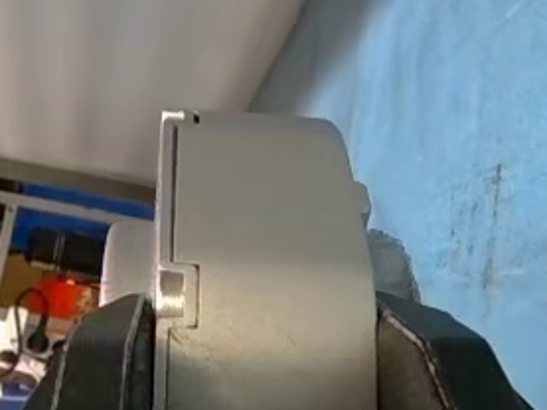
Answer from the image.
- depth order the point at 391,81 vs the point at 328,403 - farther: point at 391,81
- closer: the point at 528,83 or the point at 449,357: point at 449,357
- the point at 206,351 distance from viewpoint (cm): 8.4
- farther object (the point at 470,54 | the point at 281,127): point at 470,54
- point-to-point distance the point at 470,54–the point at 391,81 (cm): 9.8
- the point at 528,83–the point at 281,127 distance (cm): 20.4
